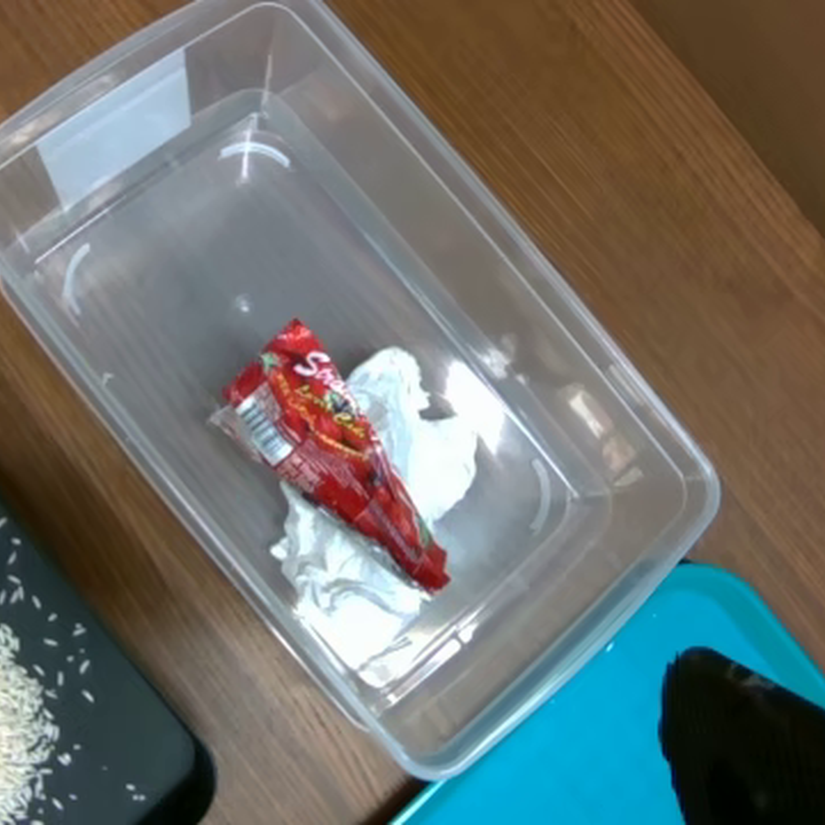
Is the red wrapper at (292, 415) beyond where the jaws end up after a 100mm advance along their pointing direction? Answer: yes
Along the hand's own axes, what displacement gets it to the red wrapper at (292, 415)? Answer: 9mm to the left, 77mm down and 232mm forward
